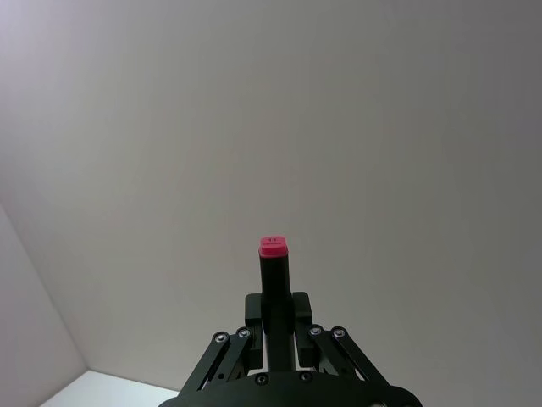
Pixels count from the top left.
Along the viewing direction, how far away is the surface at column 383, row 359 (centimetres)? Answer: 30.4
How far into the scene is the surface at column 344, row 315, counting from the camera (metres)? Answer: 0.312
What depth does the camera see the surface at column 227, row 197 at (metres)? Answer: 0.342
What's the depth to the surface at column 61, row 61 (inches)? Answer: 16.3
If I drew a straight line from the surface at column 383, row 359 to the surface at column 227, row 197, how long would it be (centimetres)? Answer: 21.4
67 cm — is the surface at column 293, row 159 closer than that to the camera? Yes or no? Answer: yes
